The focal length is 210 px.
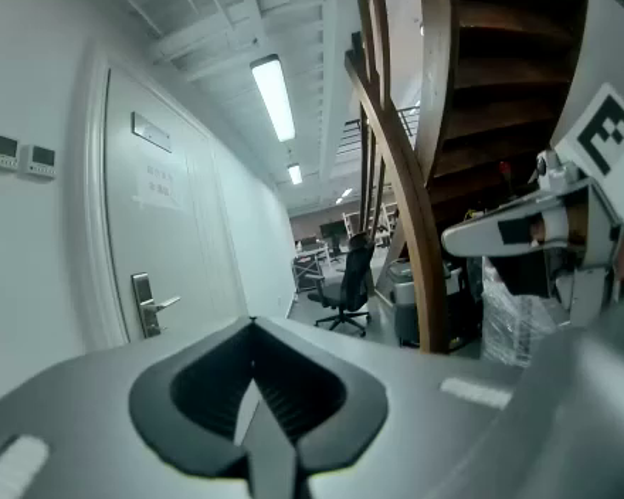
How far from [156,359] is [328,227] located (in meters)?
4.249

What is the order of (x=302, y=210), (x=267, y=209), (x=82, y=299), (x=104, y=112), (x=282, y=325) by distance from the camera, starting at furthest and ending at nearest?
(x=302, y=210) > (x=267, y=209) > (x=104, y=112) > (x=82, y=299) > (x=282, y=325)

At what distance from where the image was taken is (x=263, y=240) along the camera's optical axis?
2.337 m

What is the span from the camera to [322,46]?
125.5cm

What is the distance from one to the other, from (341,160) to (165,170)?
3511 millimetres

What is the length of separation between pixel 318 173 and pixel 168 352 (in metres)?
4.125

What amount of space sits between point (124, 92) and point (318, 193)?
3.884m

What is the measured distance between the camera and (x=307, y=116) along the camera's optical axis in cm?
227.8

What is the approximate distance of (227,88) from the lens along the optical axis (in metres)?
1.398

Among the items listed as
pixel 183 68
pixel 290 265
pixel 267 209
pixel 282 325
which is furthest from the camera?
pixel 290 265

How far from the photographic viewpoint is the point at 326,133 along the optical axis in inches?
97.94

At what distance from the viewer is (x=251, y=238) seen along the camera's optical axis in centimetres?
194.2

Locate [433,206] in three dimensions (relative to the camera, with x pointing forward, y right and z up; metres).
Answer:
(1.416, 0.831, 0.269)

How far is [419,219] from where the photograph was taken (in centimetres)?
126.7

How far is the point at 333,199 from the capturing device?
4.463 metres

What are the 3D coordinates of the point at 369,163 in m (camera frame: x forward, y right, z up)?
(1.790, 0.518, 0.721)

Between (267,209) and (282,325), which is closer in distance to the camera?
(282,325)

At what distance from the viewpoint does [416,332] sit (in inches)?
64.38

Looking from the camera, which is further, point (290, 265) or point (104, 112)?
point (290, 265)

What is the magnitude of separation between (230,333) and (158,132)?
42.47 inches

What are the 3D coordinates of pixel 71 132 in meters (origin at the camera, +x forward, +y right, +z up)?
(0.297, -0.653, 0.316)

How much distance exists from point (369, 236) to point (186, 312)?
1.988 m

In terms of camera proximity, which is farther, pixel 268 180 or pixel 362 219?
pixel 268 180
